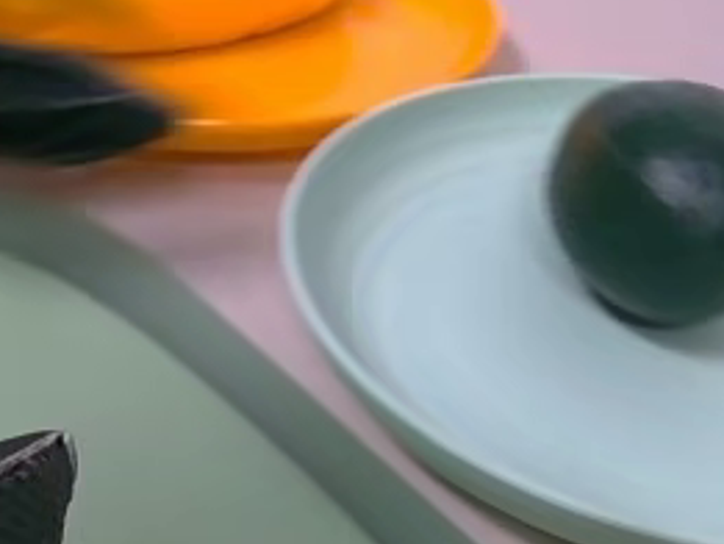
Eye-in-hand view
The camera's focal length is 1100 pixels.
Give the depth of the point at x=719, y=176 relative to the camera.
24.5 centimeters
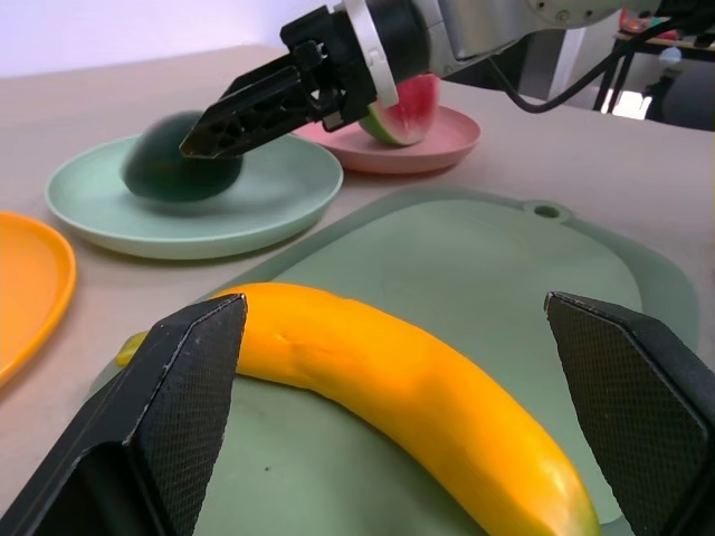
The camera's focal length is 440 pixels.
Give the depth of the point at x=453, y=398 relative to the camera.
14.4 centimeters
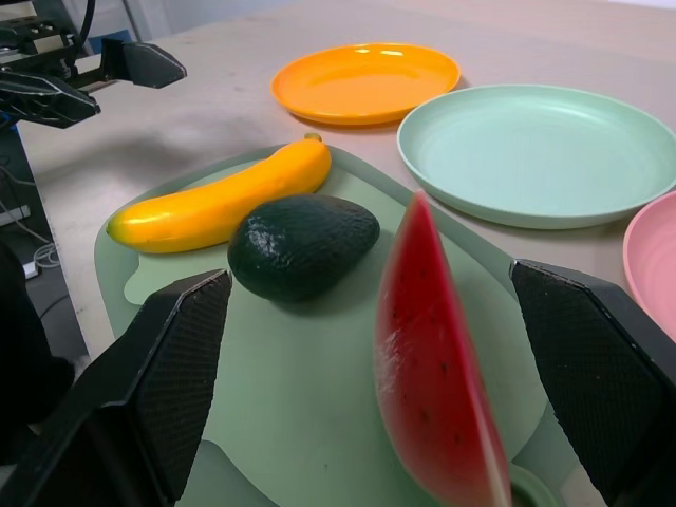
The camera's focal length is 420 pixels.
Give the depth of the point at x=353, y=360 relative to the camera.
19.5 centimeters
